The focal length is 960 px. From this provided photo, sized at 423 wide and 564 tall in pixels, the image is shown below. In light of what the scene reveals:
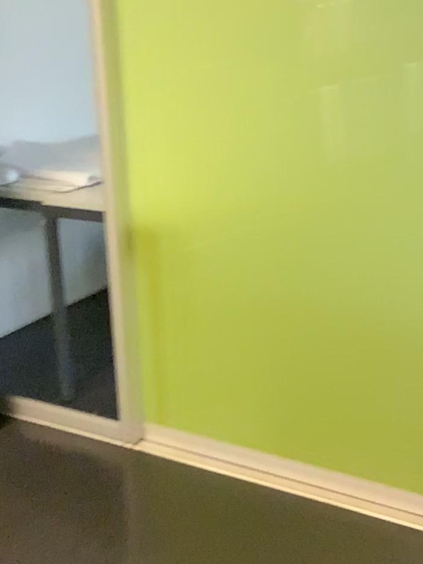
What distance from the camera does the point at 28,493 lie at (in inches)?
109

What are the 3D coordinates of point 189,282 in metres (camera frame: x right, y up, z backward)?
(-0.06, 0.00, -2.72)

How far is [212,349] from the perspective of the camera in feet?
9.02

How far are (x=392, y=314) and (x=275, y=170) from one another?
1.55 ft

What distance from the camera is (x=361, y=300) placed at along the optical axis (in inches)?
96.3

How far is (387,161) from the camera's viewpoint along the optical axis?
231 cm

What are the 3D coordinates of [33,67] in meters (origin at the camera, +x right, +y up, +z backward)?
(-0.72, 0.87, -3.85)

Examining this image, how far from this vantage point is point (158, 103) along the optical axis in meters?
2.60

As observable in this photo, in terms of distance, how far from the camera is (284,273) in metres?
2.55

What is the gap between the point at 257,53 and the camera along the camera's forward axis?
94.6 inches

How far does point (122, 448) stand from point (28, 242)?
1.30 m

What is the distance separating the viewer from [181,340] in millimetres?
2797

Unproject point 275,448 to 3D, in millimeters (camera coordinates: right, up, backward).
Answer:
(182, -473, -2738)

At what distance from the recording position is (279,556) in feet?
7.89
